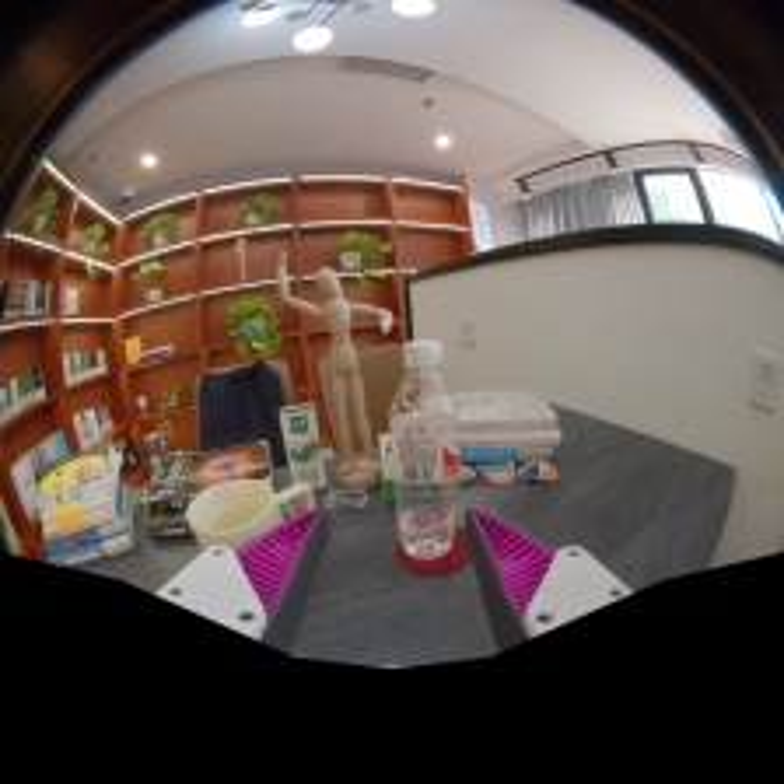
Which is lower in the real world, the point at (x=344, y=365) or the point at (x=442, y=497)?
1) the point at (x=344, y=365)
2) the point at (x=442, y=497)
2
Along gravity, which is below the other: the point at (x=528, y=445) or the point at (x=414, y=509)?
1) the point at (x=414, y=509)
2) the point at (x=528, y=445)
2
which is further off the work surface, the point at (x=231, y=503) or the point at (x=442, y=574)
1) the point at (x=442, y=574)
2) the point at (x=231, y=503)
2
